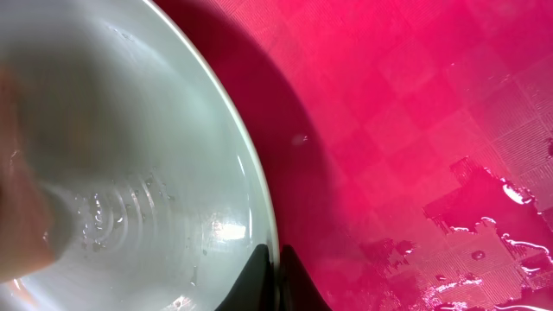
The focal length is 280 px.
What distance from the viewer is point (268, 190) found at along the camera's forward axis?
9.6 cm

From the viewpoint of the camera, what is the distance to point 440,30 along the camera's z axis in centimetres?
7.4

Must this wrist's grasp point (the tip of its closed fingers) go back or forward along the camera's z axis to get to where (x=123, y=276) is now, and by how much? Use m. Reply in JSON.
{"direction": "forward", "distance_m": 0.025}

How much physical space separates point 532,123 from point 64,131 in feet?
0.509

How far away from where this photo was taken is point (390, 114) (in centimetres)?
8.3

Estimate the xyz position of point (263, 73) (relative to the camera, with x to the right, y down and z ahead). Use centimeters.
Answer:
(-0.3, -2.5, 8.8)

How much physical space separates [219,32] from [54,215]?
0.351ft

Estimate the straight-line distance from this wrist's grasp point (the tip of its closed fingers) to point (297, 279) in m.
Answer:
0.028

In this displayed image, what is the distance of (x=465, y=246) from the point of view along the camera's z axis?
0.289ft

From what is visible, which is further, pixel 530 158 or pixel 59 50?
pixel 59 50

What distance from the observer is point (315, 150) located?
90 mm

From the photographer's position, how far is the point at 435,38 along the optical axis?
75 millimetres

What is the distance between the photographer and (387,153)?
0.086 meters

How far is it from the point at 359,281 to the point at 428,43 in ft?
0.263

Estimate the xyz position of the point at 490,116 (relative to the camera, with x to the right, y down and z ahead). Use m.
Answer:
(0.060, -0.011, 0.077)

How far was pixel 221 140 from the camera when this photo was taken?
0.093 meters

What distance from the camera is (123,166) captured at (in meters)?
0.105

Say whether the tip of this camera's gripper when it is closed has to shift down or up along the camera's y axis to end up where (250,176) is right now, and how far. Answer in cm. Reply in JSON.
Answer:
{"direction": "up", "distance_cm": 2.7}

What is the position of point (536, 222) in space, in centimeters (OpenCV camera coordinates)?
(7.7, 2.0, 8.2)

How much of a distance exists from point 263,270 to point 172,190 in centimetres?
4.8

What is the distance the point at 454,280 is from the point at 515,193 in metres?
0.034

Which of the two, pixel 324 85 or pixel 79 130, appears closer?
pixel 324 85

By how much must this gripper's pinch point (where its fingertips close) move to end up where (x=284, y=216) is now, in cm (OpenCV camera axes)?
(0.4, -1.3, 0.4)

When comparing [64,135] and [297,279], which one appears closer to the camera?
[297,279]

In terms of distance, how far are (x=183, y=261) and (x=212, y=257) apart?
14mm
